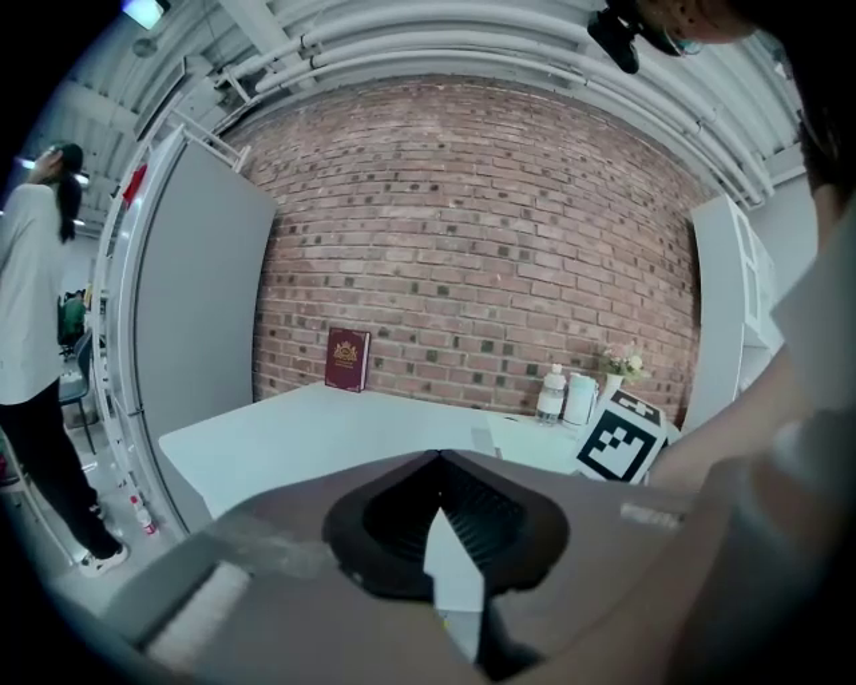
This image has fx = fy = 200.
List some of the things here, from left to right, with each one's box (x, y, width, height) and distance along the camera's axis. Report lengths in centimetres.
1. dark red book: [325, 328, 45, 64]; 67.8 cm
2. clear plastic bottle: [536, 364, 31, 61]; 58.0 cm
3. white mug: [563, 373, 36, 54]; 55.1 cm

